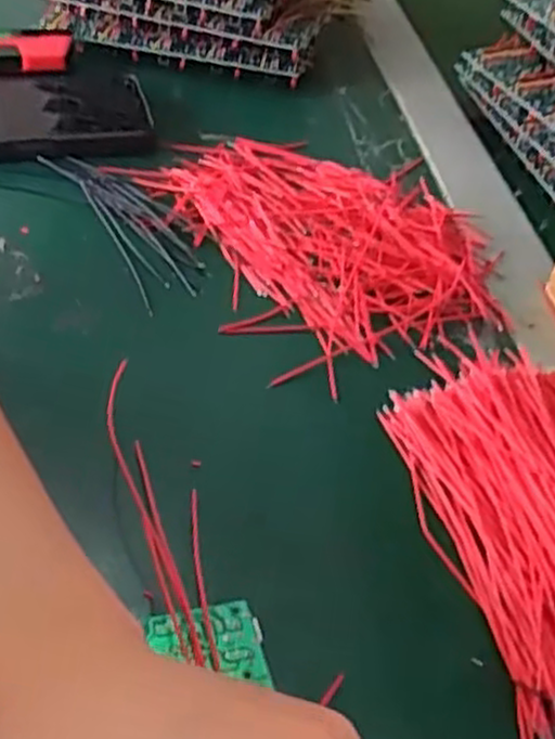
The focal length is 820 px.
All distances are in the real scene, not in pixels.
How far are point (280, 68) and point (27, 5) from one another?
17.8cm

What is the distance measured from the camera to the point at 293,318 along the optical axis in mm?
369

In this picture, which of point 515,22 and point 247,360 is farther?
point 515,22

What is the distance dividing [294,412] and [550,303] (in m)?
0.146

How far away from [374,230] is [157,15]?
235mm

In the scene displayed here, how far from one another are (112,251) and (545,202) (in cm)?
24.7

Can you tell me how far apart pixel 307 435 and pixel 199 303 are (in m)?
0.087

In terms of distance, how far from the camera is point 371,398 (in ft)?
1.092

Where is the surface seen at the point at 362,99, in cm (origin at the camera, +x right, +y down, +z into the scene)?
(5.4, -17.3, 55.8)

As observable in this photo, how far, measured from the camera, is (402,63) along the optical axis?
0.629m

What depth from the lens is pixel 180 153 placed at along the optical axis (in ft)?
1.506

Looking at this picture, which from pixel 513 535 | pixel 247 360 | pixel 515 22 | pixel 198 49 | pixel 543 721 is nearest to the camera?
pixel 543 721

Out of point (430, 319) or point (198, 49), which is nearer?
point (430, 319)

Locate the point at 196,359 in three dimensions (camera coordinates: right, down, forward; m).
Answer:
(-0.034, -0.004, 0.343)

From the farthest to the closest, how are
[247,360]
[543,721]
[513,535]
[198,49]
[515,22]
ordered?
1. [198,49]
2. [515,22]
3. [247,360]
4. [513,535]
5. [543,721]

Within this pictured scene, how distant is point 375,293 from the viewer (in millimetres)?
381

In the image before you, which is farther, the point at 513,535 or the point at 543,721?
the point at 513,535

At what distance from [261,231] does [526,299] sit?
12.9cm

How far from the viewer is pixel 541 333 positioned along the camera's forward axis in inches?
15.14

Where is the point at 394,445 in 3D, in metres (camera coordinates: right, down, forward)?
(0.044, 0.030, 0.319)

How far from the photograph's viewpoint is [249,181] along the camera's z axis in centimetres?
44.3

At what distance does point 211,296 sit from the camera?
0.378m

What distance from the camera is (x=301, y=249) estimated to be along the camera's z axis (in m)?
0.403
